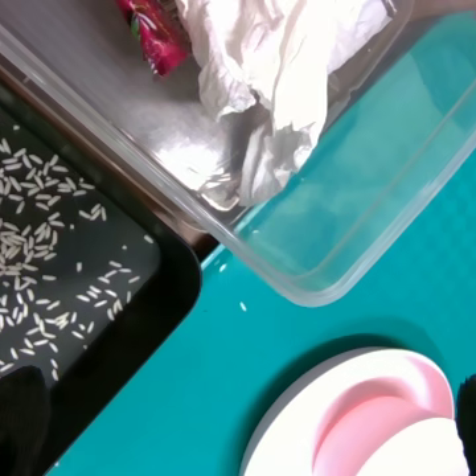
Prompt: how much further does the gripper need to advance to be level with the red wrapper at (155, 31)
a: 106 mm
b: 30 mm
c: 56 mm
Response: a

Prompt: on the wrist cam picture how far up or down is the red wrapper at (155, 31) from where the fingers aim
a: 72 mm down
b: 72 mm up
Response: b

Prompt: Is the gripper to the left of the red wrapper at (155, 31) in the image?
a: No
b: Yes
Response: a

